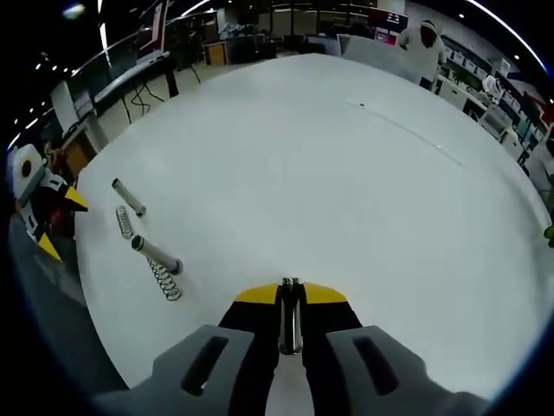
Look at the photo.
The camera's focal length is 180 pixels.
Straight-line distance, the spot at (381, 124) to the spot at (350, 162), in centimetres? Answer in JSON. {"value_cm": 15.7}
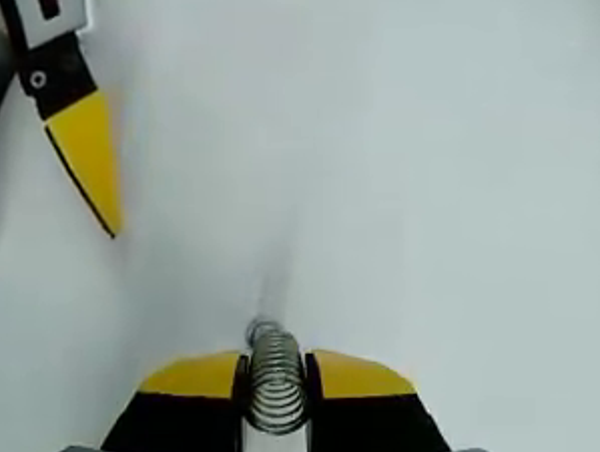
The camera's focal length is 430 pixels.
Straight-line distance, the spot at (512, 115) to the spring at (277, 376), in centimetres? Answer in JSON. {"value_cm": 20.8}
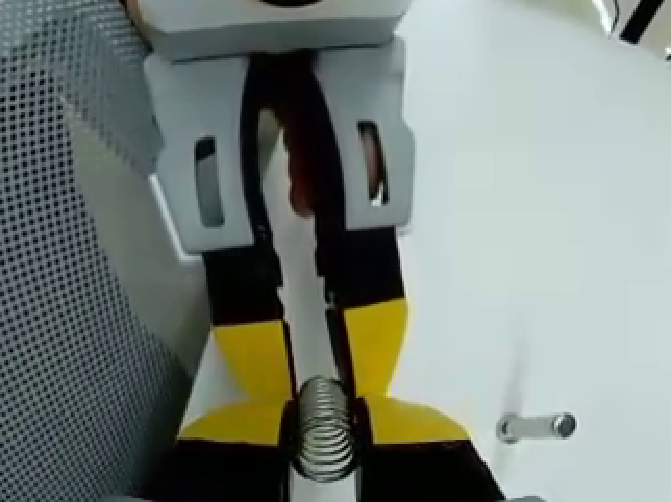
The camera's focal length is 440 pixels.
Straight-line distance, the spot at (265, 155) to the spot at (392, 342), in centimetres? Answer in JSON. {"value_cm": 16.9}
